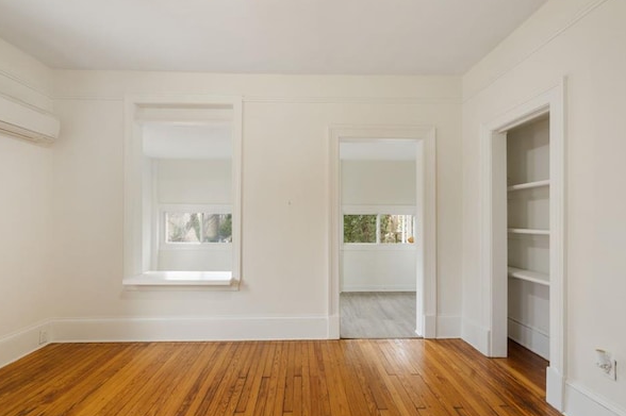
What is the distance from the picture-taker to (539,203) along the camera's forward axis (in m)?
2.74

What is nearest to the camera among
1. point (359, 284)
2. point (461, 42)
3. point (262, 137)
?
point (461, 42)

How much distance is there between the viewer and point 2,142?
2.42m

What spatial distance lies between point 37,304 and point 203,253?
3782 mm

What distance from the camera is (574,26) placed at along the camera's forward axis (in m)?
1.89

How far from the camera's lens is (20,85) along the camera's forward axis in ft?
8.53

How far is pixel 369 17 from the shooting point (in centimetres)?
218

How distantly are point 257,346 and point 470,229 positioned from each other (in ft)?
7.86

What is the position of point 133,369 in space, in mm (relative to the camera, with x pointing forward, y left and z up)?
(2361, 1452, -1310)

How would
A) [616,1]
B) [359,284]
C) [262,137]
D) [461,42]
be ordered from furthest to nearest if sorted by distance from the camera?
[359,284] > [262,137] > [461,42] > [616,1]

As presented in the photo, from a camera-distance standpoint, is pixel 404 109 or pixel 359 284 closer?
pixel 404 109

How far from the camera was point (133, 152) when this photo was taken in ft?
9.85

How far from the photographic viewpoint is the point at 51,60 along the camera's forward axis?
109 inches

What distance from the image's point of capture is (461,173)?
313 centimetres

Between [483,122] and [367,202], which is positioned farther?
[367,202]

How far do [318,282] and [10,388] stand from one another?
2484mm

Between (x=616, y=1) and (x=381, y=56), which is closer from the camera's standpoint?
(x=616, y=1)

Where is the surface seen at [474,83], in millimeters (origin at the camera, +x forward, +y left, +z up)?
(2937, -1580, 1219)

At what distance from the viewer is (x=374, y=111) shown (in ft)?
10.2

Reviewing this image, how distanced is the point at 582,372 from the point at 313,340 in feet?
6.65

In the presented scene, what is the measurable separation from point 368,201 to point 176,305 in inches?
162

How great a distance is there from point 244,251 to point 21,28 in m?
2.53

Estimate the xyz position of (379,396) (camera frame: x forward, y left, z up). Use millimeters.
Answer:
(2027, -457, -1299)
